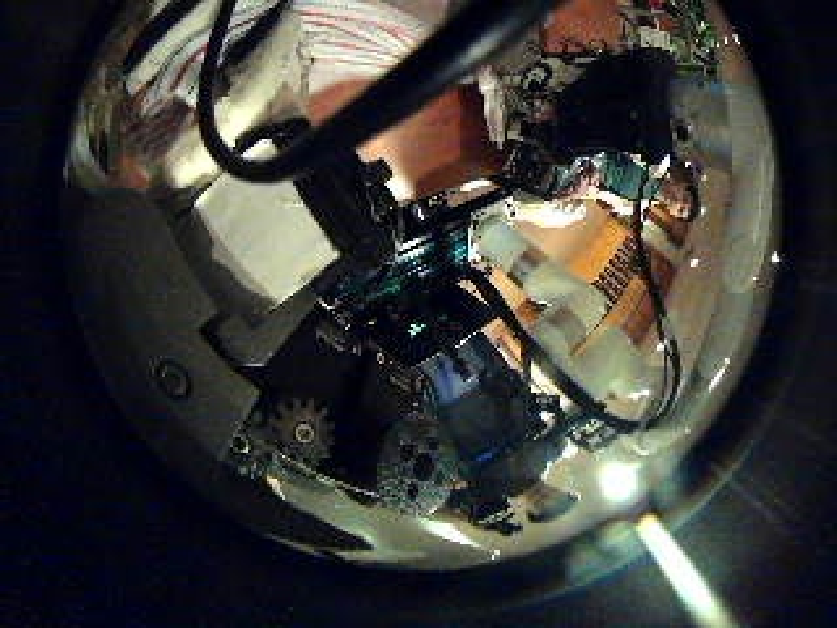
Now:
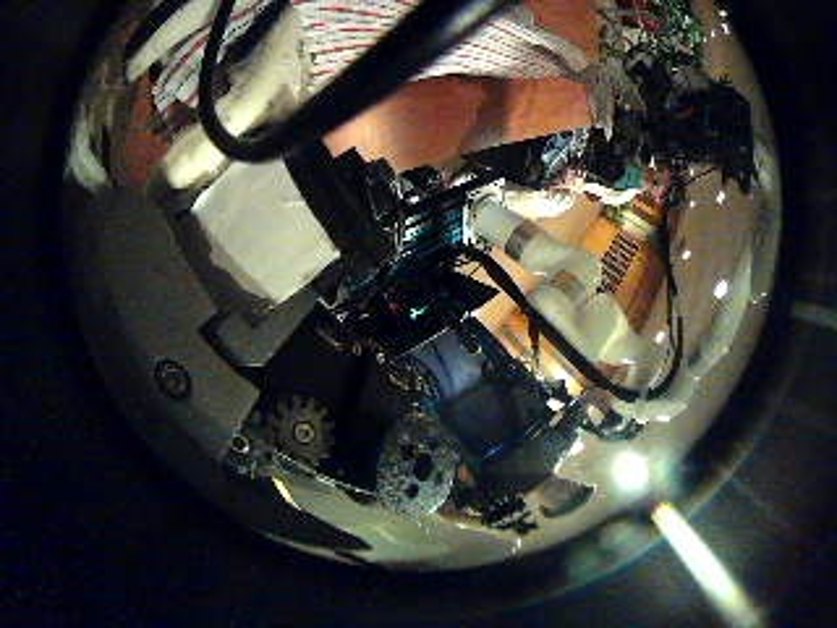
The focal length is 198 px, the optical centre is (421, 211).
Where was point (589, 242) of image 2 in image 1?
[599, 241]
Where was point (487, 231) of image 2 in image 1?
[491, 252]
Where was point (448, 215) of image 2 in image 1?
[452, 236]
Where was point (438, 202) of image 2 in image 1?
[442, 223]
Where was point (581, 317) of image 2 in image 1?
[579, 355]
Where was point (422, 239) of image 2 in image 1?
[425, 259]
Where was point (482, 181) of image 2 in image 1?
[487, 202]
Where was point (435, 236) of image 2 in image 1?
[438, 256]
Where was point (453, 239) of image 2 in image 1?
[457, 258]
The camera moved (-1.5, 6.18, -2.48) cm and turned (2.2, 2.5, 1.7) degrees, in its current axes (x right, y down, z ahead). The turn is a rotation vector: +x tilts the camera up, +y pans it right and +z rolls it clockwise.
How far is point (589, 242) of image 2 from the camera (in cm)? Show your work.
In image 1: (599, 241)
Lens distortion: too large to triangulate
Depth ≈ 402.3 cm
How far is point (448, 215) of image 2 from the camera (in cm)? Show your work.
In image 1: (452, 236)
Lens distortion: small
With the camera's turn undone = (452, 236) rotated by (-2.2, -2.5, -1.7) degrees = (444, 243)
Disparity in y = 243 − 215 = 28 px
Pixels from centre = 243 − 211 = 32 px
Depth = (focal length × move down − pixels from centre × move ahead) / disparity = (198 × 6.18 − 32 × (-2.48)) / 28 = (1223.64 − (-79.36)) / 28 = 1303 / 28 = 46.5 cm
